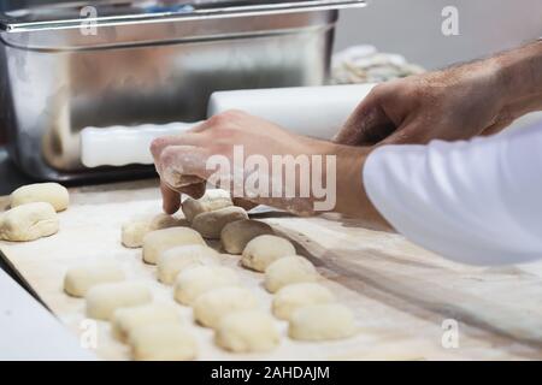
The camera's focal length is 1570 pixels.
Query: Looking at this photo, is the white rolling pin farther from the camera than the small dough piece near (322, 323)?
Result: Yes.
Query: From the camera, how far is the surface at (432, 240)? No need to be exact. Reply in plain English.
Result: From the look of it, the surface at (432, 240) is 1.2 m from the camera.
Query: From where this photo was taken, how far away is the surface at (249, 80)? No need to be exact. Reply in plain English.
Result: The depth of the surface at (249, 80) is 1.6 m.
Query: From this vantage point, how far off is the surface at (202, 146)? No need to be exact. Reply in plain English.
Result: From the viewpoint of this photo, the surface at (202, 146) is 1.3 m away.
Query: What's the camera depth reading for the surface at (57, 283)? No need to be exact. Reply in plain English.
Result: Looking through the camera, the surface at (57, 283) is about 1.3 m away.
